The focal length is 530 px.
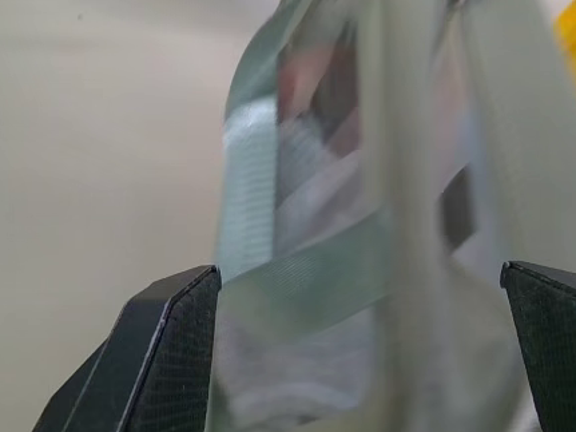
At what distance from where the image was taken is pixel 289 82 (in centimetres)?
18.9

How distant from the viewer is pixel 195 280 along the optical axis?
9.0 centimetres

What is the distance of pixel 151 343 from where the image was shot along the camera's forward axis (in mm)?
68

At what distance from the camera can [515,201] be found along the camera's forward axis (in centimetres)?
12.1

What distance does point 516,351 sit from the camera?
100 millimetres

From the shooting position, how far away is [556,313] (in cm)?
8.0

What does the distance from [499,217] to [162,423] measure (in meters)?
0.089

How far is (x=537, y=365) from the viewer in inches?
3.36

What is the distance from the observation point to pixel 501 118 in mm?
133

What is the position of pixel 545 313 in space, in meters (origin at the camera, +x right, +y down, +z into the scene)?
(0.042, 0.016, 0.084)

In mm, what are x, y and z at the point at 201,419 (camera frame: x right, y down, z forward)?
(-14, 32, 82)

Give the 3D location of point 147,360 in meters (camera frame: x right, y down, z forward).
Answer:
(-0.018, 0.018, 0.065)

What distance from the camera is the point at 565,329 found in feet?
0.252

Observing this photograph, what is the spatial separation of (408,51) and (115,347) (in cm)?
9.5
